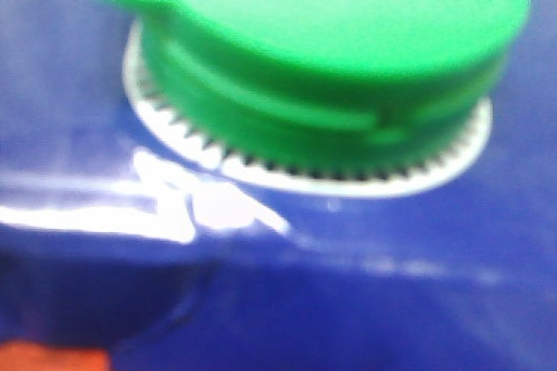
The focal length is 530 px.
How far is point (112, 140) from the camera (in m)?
0.06
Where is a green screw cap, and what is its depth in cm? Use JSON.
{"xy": [331, 86], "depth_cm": 5.7}
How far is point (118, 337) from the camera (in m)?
0.06
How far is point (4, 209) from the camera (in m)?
0.06
